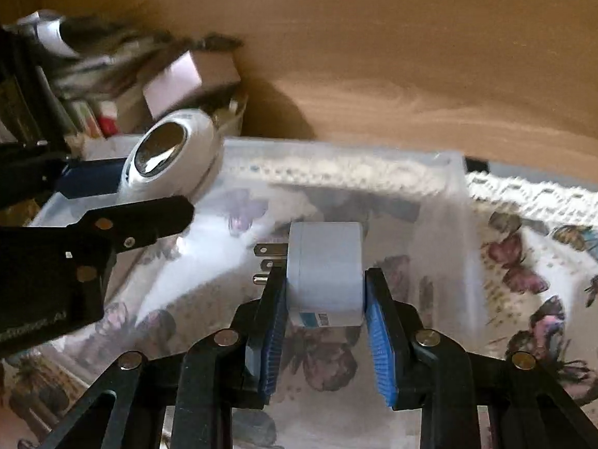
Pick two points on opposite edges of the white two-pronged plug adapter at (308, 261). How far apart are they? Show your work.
True size ≈ 4.2 cm
Opposite edges: (307, 222), (311, 327)
Size in the image = √((311 − 307)² + (327 − 222)²) = 105 px
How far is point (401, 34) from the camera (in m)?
0.25
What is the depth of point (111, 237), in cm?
9.6
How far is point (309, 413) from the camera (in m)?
0.14
